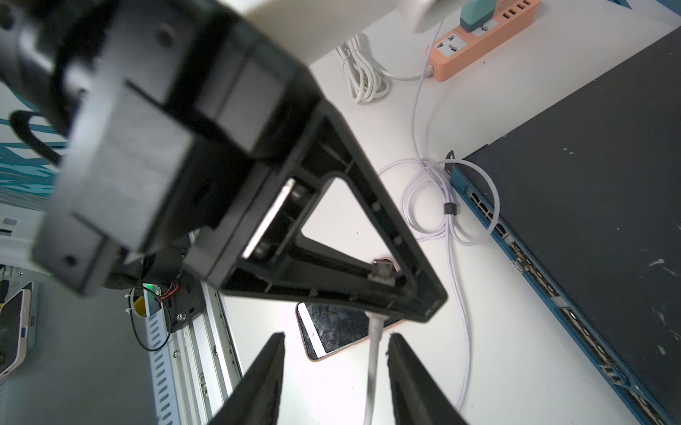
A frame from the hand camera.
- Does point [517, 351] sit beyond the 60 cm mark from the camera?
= nope
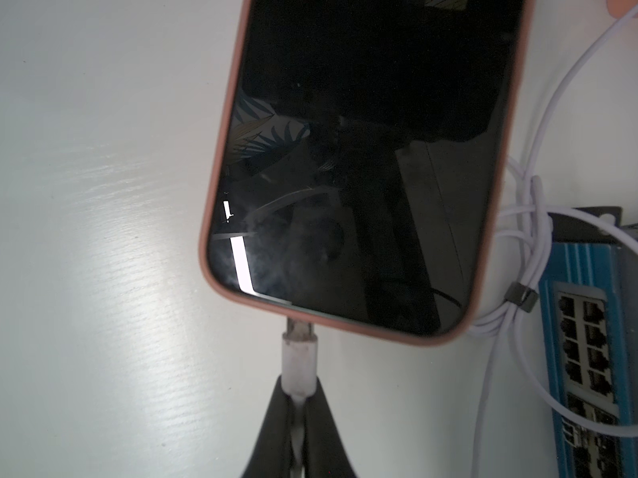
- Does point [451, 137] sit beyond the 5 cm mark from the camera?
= yep
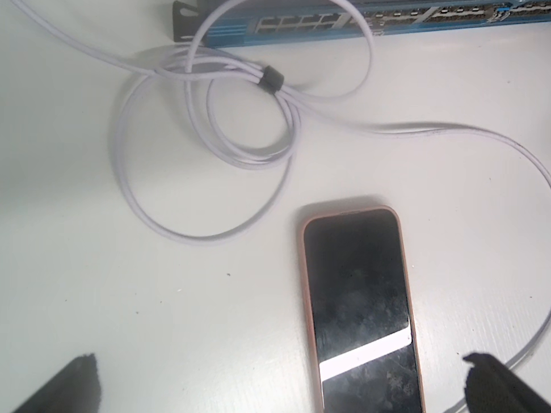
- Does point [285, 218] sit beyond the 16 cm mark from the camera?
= yep
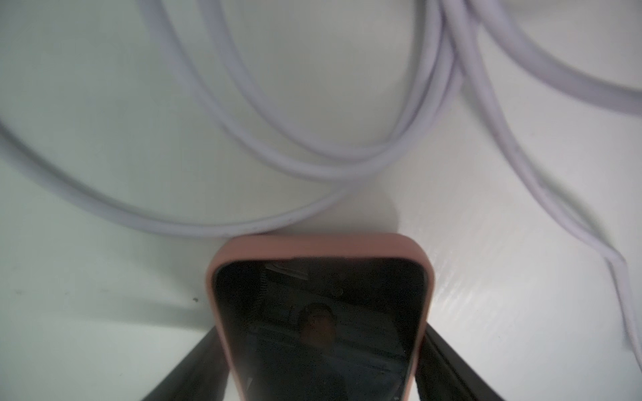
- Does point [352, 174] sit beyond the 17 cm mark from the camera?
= nope
